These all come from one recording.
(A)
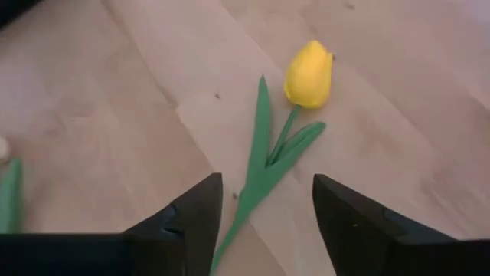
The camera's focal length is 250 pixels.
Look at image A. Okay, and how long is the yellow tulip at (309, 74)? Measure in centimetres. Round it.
About 5 cm
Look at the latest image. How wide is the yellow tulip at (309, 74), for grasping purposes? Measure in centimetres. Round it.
About 3 cm
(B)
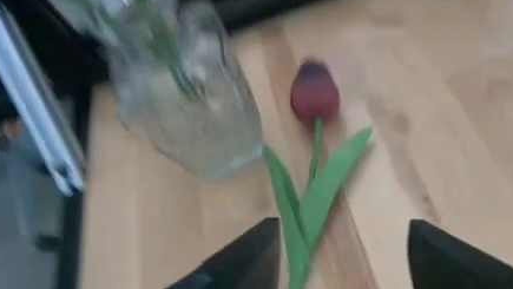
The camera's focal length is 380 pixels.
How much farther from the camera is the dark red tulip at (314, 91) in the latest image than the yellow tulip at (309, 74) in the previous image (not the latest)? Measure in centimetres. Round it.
8 cm
